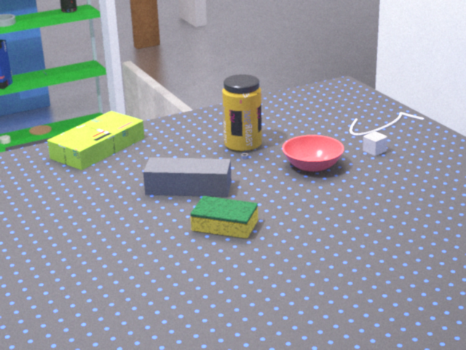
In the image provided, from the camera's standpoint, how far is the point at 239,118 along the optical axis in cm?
156.4

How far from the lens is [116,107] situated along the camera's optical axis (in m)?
2.967

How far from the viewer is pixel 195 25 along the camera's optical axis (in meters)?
4.950

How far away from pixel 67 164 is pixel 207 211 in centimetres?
37.1

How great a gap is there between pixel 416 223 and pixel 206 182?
1.180 ft

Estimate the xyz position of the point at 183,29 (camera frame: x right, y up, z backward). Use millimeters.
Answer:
(-296, 861, -4919)

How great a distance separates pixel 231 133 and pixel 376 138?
276 millimetres

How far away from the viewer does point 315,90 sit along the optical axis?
1.878 meters

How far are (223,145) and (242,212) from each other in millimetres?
330

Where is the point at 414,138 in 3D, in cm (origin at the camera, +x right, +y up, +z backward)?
(35.7, 7.1, -163.2)

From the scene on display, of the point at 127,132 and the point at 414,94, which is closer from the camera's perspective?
the point at 127,132

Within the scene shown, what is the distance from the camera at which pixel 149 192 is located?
57.24 inches

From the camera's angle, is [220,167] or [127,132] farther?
[127,132]

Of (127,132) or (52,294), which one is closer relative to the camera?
(52,294)

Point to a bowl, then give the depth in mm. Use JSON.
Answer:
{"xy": [312, 152], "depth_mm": 1570}

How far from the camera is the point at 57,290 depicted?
1.204 meters

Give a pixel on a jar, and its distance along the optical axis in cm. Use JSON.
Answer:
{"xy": [242, 112], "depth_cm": 155.8}

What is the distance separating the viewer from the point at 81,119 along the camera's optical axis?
12.136ft

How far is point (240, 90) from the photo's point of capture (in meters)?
1.542
